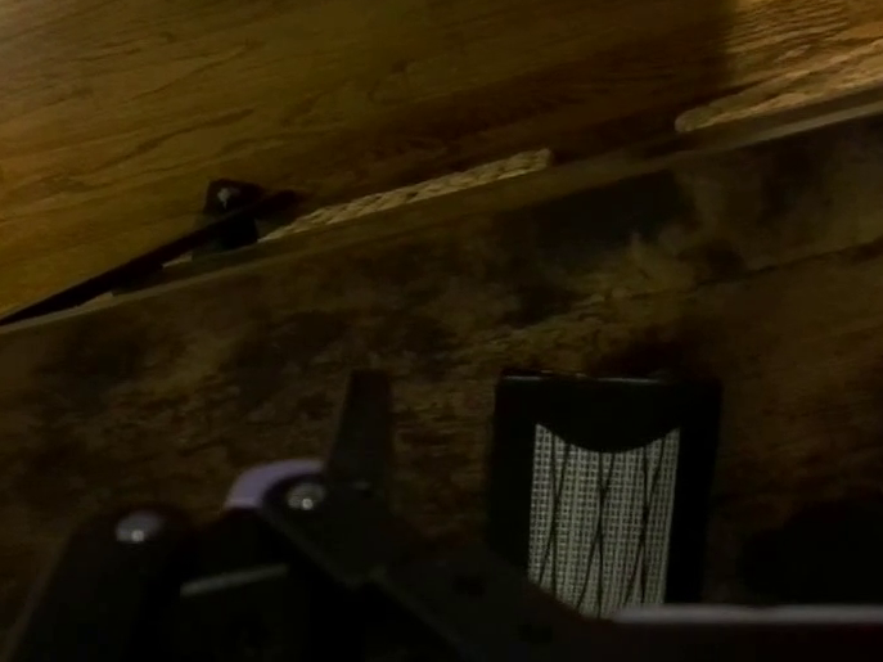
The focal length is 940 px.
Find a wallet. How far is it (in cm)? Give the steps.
Pixel: (603, 507)
Opposite edges: (488, 487), (707, 502)
Size in pixels = √((707 - 488)² + (502 - 487)²) = 220 px
Actual size ≈ 9.1 cm
Depth = focal length × actual size / size in pixels = 940 × 9.1 / 220 = 38.9 cm
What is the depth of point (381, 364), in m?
0.409
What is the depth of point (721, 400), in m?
0.379
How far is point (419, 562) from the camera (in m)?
0.095
